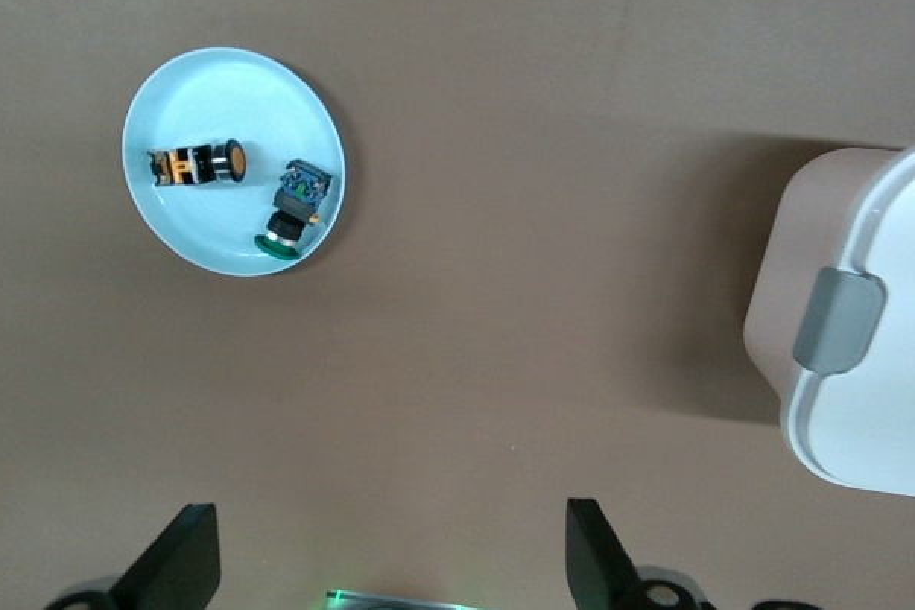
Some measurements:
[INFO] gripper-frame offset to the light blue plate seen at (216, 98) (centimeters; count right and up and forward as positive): -16.8, 19.0, 33.3
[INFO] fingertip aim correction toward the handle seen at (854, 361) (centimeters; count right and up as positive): 27.1, 0.0
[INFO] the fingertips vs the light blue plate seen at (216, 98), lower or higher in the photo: lower
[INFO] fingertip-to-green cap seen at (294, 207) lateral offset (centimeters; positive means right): -10.3
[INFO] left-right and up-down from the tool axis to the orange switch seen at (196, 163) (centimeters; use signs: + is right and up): -17.6, 13.4
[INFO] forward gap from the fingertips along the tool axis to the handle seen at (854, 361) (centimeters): 19.8
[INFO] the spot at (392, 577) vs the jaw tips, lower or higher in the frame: lower
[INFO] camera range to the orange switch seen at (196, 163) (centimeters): 46.1
